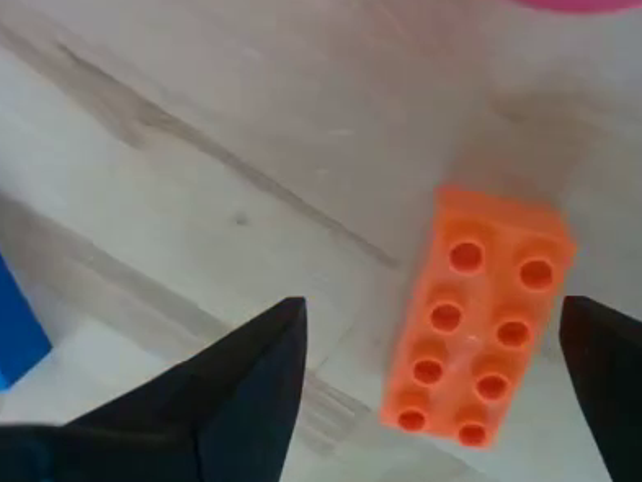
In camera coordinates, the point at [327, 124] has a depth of 12.9 centimetres.
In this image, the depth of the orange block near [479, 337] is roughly 12.3 centimetres.
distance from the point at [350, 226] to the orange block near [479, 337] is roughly 4.3 centimetres
